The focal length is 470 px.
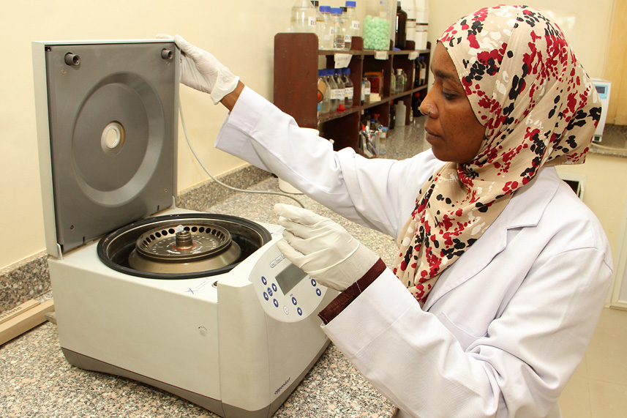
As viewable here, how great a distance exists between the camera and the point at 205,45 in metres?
1.55

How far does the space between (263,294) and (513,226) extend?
438mm

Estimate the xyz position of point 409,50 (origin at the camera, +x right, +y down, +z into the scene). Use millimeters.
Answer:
(643, -1060, 3162)

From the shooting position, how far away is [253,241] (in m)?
1.02

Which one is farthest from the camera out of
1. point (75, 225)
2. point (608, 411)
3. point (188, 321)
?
point (608, 411)

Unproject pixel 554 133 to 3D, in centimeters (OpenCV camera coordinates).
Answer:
(41, -13, 81)

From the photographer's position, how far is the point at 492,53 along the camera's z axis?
762 mm

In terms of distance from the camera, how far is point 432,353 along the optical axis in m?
0.69

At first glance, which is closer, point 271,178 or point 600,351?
point 271,178

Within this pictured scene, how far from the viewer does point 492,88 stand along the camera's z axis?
77 cm

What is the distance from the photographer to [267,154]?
1205mm

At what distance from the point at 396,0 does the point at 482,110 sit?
2.44m

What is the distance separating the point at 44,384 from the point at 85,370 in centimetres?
7

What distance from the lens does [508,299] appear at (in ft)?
2.52

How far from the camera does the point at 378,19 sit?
8.45ft

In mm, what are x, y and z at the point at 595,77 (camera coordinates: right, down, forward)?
(2047, -955, 3418)

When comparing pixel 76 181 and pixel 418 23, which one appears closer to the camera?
pixel 76 181

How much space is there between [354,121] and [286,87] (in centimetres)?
57

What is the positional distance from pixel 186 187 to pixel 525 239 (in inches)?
44.4

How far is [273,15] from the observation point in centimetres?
197

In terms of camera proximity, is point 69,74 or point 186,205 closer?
point 69,74

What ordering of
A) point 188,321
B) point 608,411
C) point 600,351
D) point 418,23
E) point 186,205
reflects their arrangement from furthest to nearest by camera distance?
point 418,23 → point 600,351 → point 608,411 → point 186,205 → point 188,321

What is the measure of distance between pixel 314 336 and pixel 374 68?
2.40 meters
